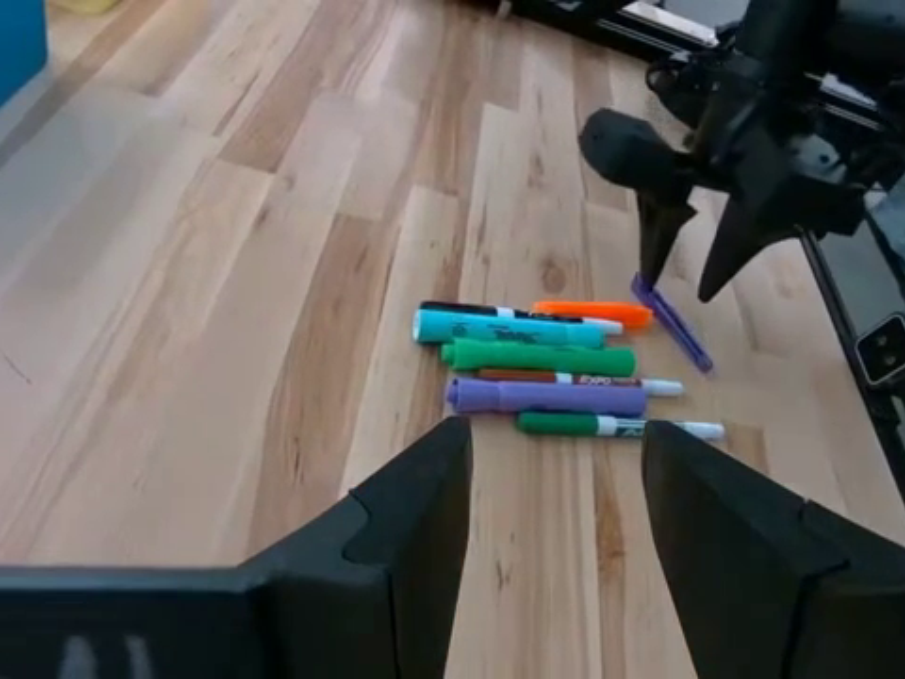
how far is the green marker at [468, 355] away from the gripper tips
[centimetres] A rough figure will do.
24 centimetres
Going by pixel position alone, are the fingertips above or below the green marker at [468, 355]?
below
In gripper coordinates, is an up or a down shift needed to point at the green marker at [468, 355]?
down
